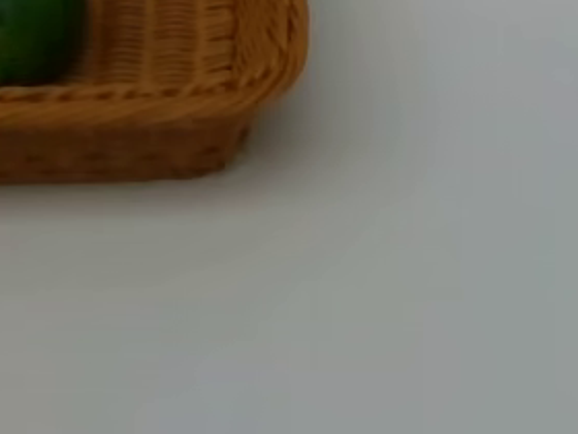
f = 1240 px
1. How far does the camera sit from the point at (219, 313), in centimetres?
49.4
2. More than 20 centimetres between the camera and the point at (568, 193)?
Yes.
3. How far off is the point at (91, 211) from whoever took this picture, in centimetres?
53.9
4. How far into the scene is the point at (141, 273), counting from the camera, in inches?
20.1
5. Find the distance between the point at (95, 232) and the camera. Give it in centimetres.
53.0
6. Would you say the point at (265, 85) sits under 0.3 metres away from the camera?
No.
